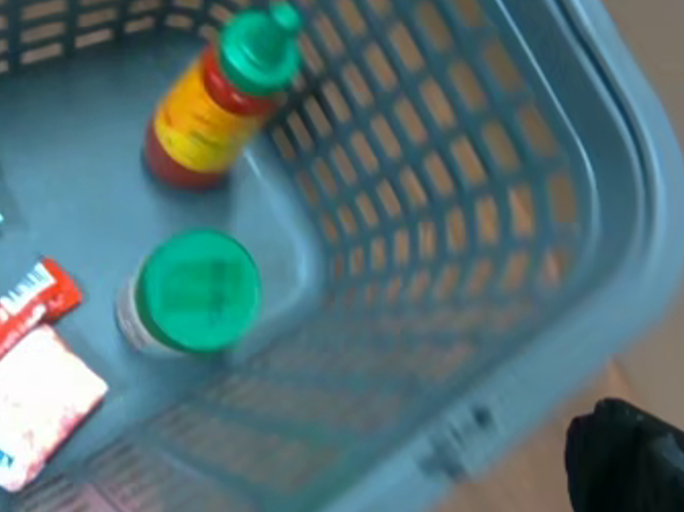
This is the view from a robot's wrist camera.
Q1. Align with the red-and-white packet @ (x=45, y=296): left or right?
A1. left

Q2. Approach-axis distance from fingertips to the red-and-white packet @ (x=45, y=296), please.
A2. approx. 9.9 inches

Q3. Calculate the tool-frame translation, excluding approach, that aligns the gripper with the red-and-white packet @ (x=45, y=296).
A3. left: 5.2 inches; down: 5.9 inches

